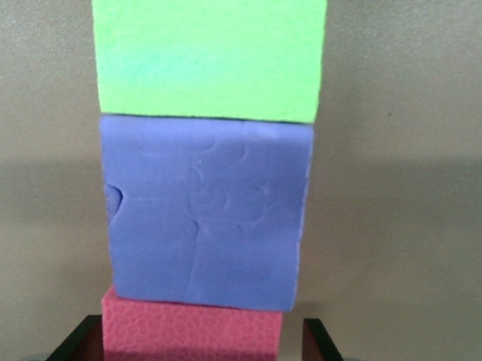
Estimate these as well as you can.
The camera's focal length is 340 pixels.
Operator: Right or left: which way to slide the gripper toward the green block located at <238, 57>?
Robot: right
Operator: The purple block located at <206, 193> and the pink block located at <177, 357>, which one is more close to the robot fingers?
Robot: the pink block
